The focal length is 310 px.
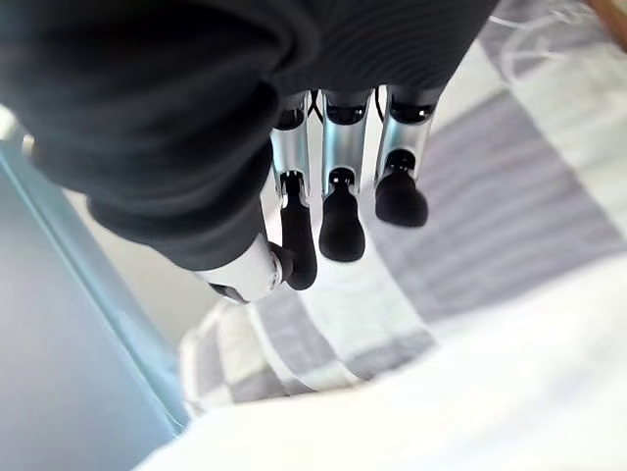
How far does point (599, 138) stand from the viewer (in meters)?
0.325

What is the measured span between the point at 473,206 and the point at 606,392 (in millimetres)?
215

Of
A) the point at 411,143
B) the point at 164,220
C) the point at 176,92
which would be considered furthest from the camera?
the point at 411,143

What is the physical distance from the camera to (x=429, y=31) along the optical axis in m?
0.067

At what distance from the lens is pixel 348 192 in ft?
0.470

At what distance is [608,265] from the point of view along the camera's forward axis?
0.992ft

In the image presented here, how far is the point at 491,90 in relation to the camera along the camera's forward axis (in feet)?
1.206

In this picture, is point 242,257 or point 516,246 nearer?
point 242,257

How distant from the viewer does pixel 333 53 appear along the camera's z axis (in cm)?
6.8

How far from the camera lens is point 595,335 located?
297 mm

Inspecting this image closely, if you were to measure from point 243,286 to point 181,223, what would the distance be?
40mm

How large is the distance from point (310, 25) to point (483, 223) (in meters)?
0.365

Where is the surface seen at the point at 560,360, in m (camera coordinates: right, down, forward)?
(0.259, 0.109, 0.305)

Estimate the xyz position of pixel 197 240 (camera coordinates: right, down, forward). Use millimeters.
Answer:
(-25, -2, 76)

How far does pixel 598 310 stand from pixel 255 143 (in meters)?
0.389

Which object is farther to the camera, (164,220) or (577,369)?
(577,369)

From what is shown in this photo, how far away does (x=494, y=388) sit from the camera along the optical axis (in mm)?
326

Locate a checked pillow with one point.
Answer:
(550, 205)
